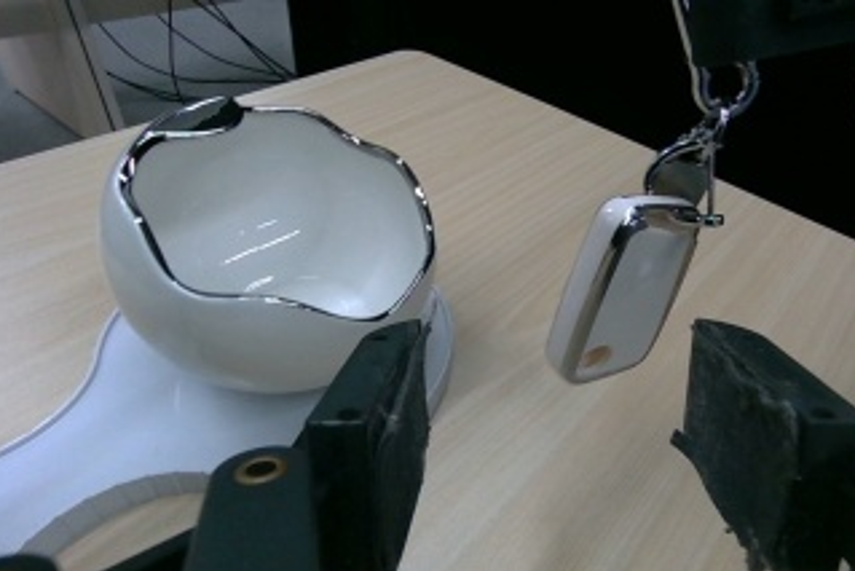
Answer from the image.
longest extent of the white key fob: 6.1 centimetres.
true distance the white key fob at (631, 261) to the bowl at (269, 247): 19.9 centimetres.
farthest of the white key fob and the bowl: The bowl.
